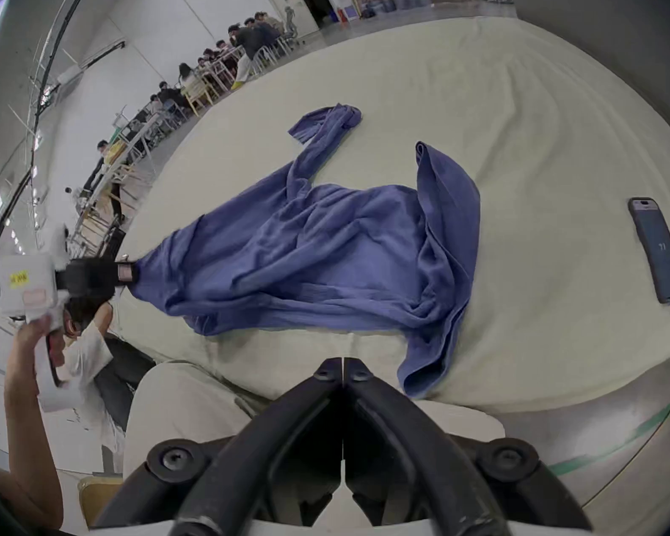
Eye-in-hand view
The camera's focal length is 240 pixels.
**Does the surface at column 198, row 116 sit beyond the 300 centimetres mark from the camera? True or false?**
True

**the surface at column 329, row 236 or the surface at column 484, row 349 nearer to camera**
The surface at column 484, row 349

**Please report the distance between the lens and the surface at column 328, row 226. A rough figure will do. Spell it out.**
Thirty-two centimetres

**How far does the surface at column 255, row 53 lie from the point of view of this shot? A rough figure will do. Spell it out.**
Three hundred ten centimetres

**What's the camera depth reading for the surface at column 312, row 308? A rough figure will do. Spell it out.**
Thirty centimetres

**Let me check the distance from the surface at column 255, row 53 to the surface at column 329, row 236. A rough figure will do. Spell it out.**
Five hundred three centimetres

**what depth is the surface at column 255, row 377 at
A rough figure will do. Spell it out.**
Thirty centimetres

